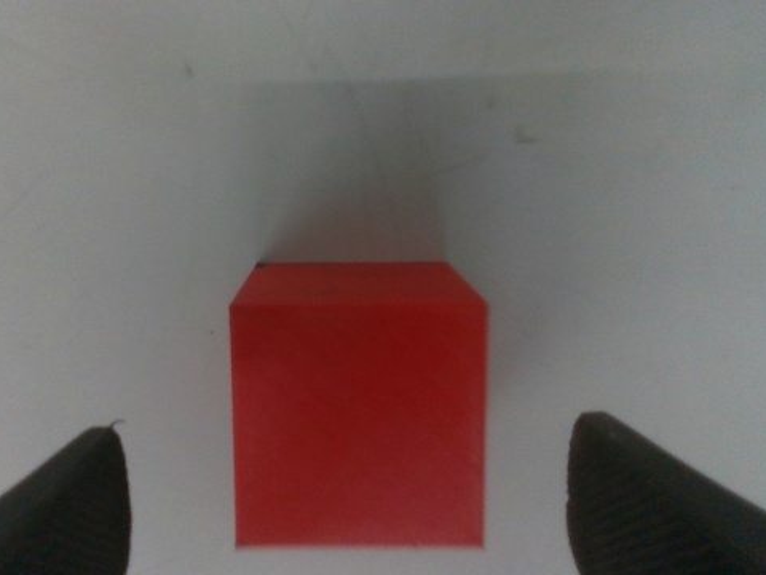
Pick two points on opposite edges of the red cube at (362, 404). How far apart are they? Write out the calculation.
Physical size ≈ 4.4 cm
Opposite edges: (232, 404), (485, 404)
Size in pixels = 485 - 232 = 253 px
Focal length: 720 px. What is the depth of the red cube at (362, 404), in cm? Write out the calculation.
Distance from the camera = focal length × physical size / size in pixels = 720 × 4.4 / 253 = 12.5 cm
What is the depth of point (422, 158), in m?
0.177
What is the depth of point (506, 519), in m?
0.194
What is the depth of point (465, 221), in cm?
18.0
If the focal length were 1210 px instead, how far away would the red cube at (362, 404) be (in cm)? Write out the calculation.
Distance from the camera = focal length × physical size / size in pixels = 1210 × 4.4 / 253 = 21.0 cm
